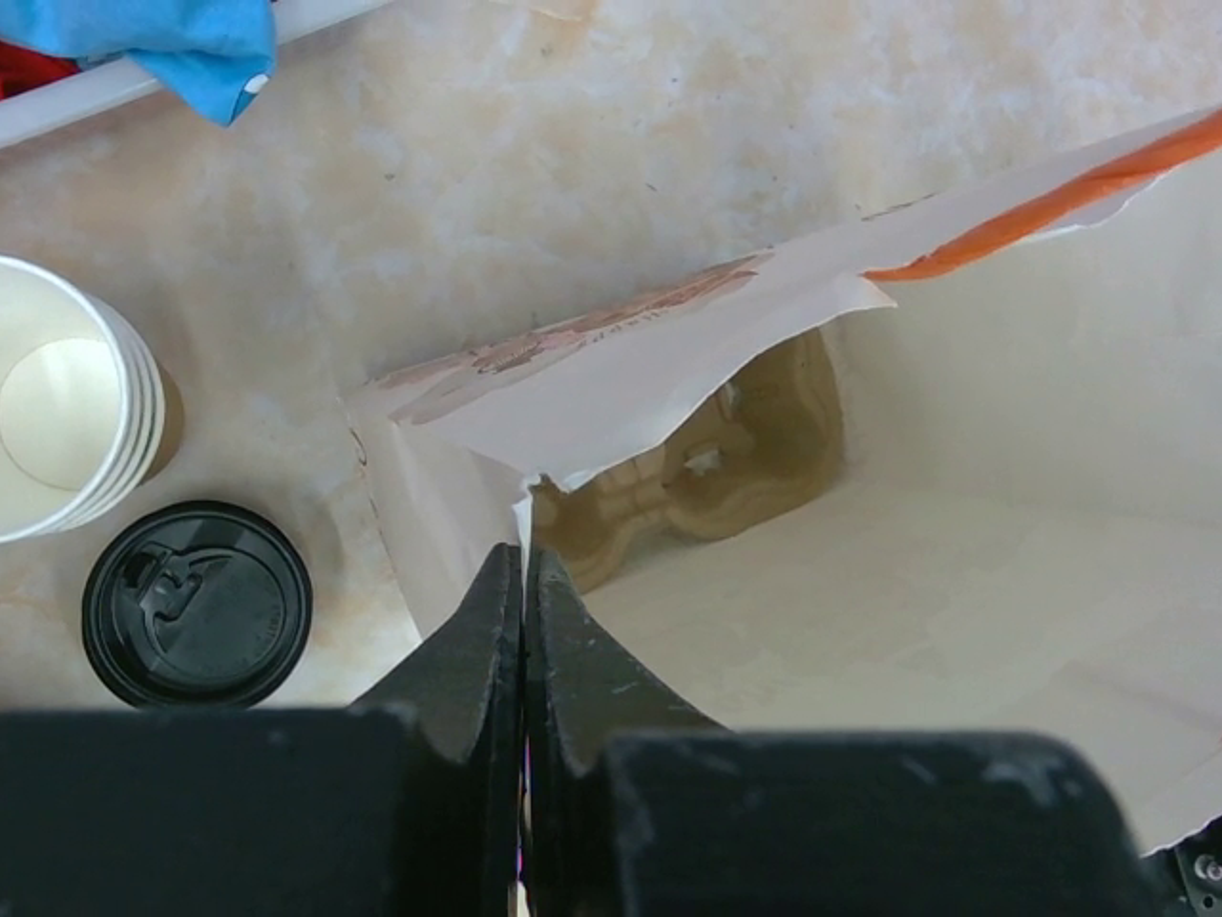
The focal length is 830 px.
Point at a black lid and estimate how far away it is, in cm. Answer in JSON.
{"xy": [199, 577], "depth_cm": 35.9}
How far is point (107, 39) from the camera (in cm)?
25.6
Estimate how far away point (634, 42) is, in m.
0.412
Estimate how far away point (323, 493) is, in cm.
38.9
